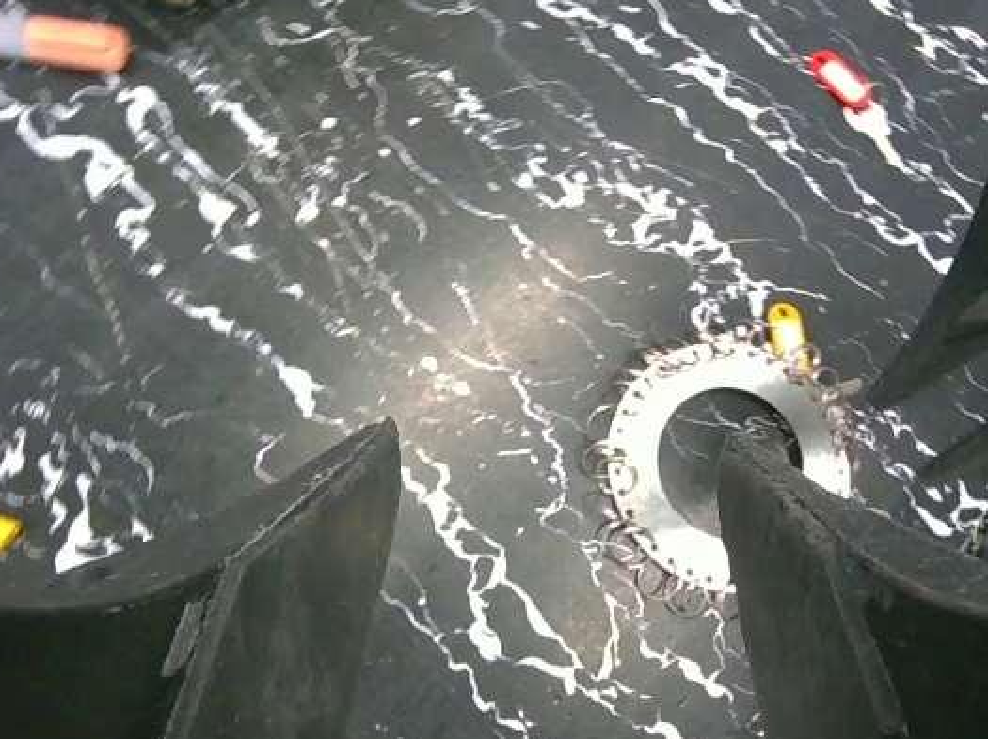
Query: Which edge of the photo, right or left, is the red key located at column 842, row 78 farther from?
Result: left
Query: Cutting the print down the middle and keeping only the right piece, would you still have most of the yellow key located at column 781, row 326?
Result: yes
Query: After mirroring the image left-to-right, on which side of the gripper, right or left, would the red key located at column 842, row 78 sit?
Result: left
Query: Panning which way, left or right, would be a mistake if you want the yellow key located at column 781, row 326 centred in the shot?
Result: left
